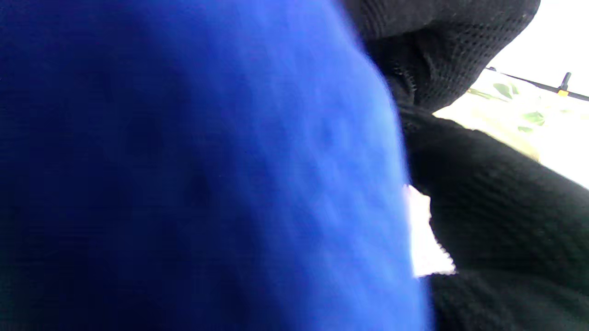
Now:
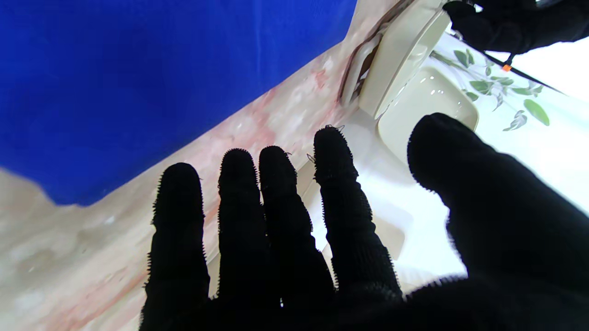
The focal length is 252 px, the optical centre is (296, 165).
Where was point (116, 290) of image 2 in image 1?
out of view
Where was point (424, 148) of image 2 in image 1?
on the gripper
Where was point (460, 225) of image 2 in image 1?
on the gripper
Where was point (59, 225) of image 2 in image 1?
out of view
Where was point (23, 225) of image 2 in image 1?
out of view
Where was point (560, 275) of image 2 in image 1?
on the gripper
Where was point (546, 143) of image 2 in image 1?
out of view
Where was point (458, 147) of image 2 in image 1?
on the gripper
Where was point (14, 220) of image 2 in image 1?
out of view
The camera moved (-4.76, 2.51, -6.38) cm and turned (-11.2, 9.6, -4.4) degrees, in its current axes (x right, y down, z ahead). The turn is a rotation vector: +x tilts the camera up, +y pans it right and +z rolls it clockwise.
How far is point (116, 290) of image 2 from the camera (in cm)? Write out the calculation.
In image 1: out of view, so can't triangulate
Depth: about 24.3 cm
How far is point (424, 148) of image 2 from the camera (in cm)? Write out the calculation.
In image 1: it moves with the camera, so can't triangulate
Depth: about 7.6 cm
